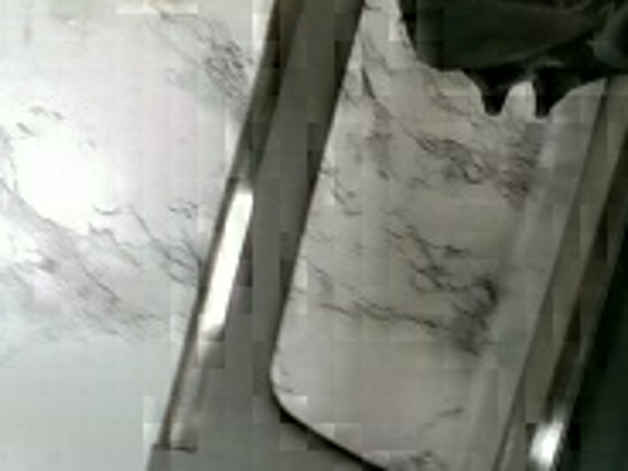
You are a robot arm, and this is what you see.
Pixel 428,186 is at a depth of 37.2 centimeters.
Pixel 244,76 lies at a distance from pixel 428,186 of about 7.5 centimeters.
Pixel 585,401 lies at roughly 33.6 centimeters from the camera.
